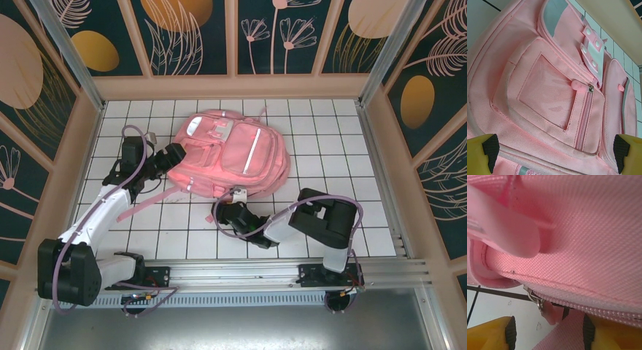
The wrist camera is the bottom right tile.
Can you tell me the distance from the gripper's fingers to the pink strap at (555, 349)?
0.024 metres
